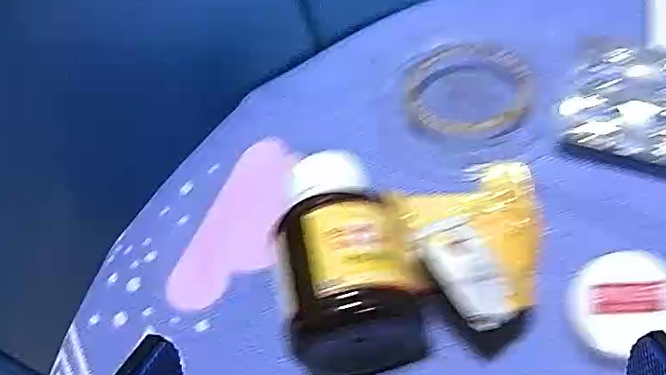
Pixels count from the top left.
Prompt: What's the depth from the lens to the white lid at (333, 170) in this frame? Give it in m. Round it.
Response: 0.18 m

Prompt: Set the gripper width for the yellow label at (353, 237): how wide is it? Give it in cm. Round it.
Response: 3 cm

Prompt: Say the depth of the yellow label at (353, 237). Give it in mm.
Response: 158 mm

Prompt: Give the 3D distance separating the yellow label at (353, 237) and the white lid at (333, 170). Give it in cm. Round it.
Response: 3 cm

